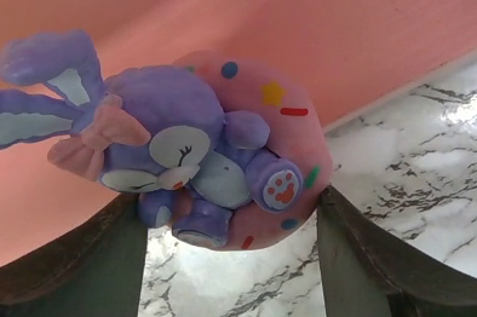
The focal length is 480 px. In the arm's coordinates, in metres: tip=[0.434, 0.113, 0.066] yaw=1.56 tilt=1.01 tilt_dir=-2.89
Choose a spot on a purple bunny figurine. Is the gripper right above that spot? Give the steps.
Purple bunny figurine: at (183, 148)
Where the gripper would land: (233, 199)
Offset right in the image ≈ 0.005 m (measured parallel to the ground, though from here the point appears left of the landing spot)
Offset up in the image ≈ 0.014 m
Image right, in the arm's axes = (cos(yaw), sin(yaw)) = (cos(1.56), sin(1.56)) = (0.011, 1.000)
Image up, in the arm's axes = (-sin(yaw), cos(yaw)) = (-1.000, 0.011)
Move = offset right × image right + offset up × image up = 0.005 × (0.011, 1.000) + 0.014 × (-1.000, 0.011) = (-0.014, 0.005) m
New position = tip + move = (0.434, 0.113) + (-0.014, 0.005) = (0.420, 0.118) m
Length of the move = √((-0.014)² + 0.005²) = 0.015 m
Lined up (within 0.02 m)? 0.015 < 0.02, so yes
